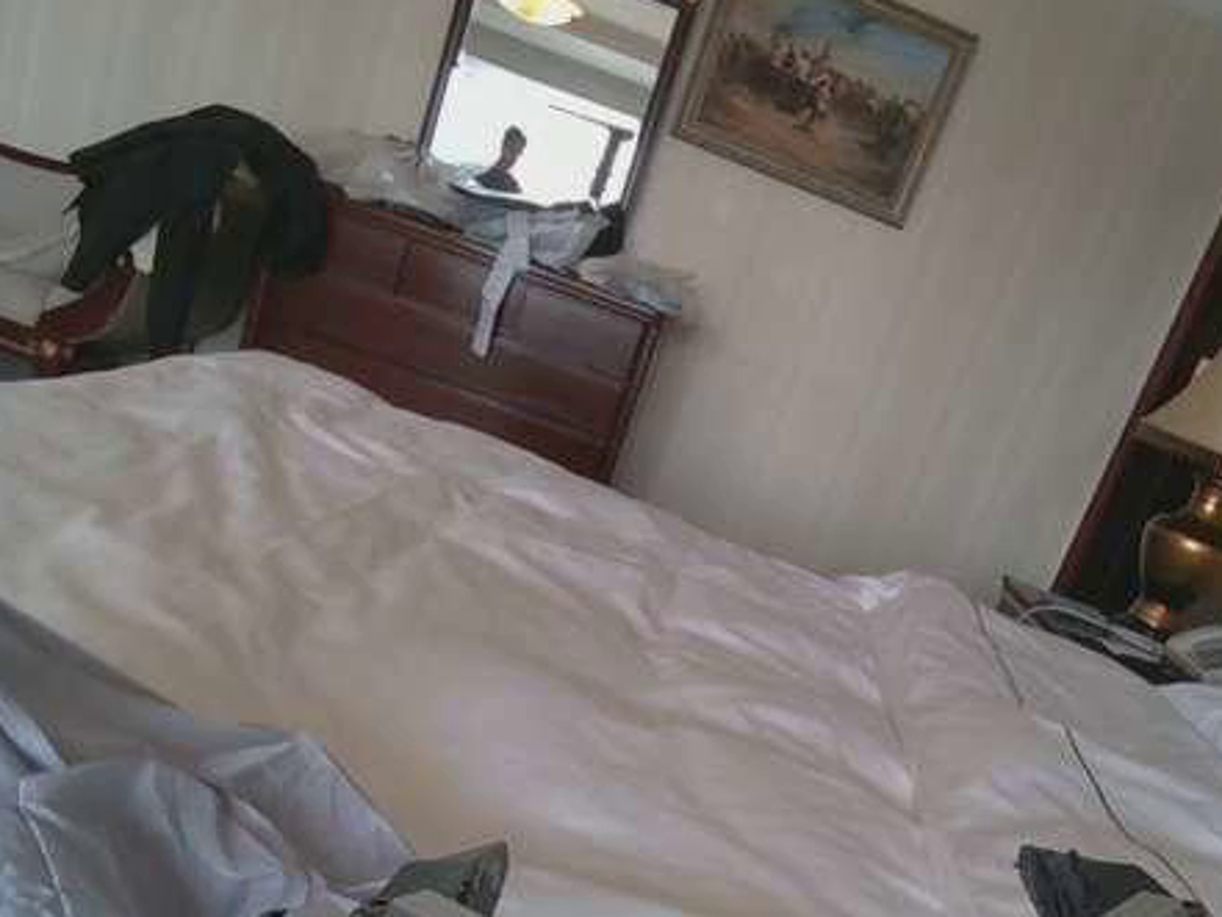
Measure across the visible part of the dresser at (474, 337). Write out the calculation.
True size ≈ 100.0 cm
Opposite edges: (314, 274), (633, 401)
Apparent size = √((633 - 314)² + (401 - 274)²) = 343 px
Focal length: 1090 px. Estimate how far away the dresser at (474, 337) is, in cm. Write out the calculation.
Depth = focal length · true size / apparent size = 1090 · 100.0 / 343 = 317.8 cm
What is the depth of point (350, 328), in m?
3.19
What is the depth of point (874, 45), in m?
3.39
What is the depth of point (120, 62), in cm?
344.7
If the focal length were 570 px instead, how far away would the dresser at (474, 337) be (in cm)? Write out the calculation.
Depth = focal length · true size / apparent size = 570 · 100.0 / 343 = 166.2 cm
